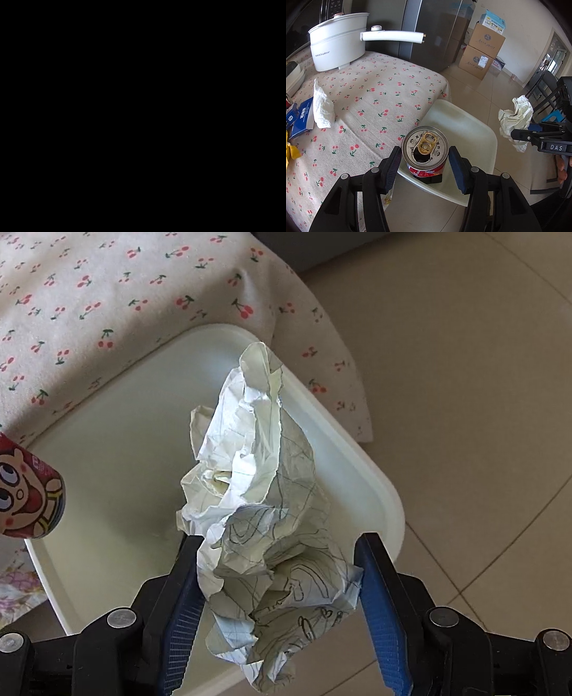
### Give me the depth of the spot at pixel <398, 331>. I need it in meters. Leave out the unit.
0.584

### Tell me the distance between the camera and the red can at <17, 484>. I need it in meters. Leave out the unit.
0.173

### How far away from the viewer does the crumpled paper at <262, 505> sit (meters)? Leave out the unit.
0.097

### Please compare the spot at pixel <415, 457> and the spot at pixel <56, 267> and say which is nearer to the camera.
spot at pixel <56, 267>

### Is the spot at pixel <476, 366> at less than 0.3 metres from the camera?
No

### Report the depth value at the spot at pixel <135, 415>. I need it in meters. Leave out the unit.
0.301

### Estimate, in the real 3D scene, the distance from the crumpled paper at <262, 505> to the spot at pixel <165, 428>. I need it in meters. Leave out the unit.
0.268

